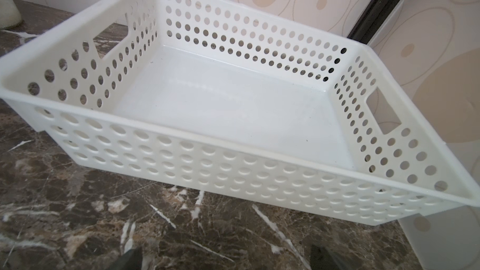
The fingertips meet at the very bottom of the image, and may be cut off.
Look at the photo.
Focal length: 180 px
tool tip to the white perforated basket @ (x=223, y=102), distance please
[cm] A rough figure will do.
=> 20 cm away.
